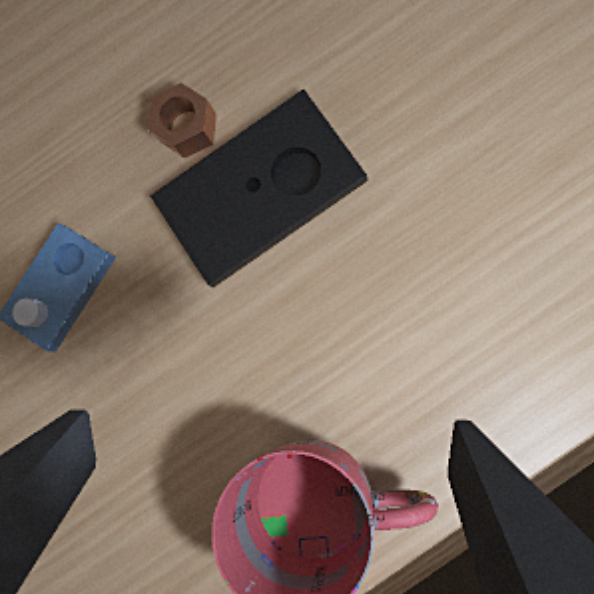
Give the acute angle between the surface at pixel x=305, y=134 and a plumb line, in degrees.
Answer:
90
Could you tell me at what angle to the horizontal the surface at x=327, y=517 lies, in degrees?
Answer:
0
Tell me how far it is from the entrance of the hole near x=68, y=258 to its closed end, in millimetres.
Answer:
7
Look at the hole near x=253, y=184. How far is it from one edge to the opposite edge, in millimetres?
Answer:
10
